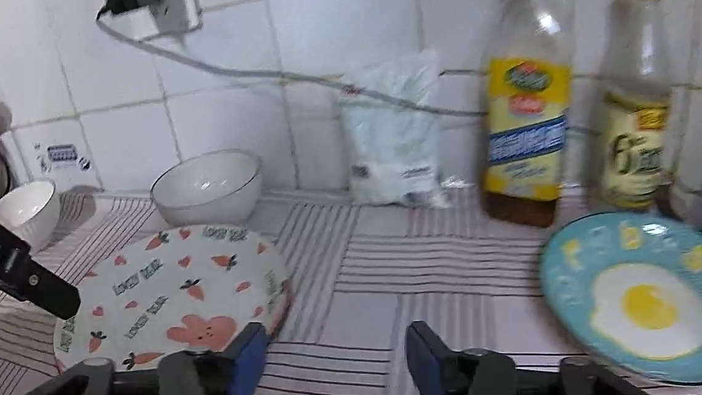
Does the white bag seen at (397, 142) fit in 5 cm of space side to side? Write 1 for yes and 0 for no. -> 0
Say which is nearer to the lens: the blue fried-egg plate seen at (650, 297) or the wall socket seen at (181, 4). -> blue fried-egg plate
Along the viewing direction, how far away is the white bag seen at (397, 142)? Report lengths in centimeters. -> 42
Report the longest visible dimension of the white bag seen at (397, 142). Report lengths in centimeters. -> 14
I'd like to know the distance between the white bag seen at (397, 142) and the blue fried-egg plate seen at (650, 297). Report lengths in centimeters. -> 26
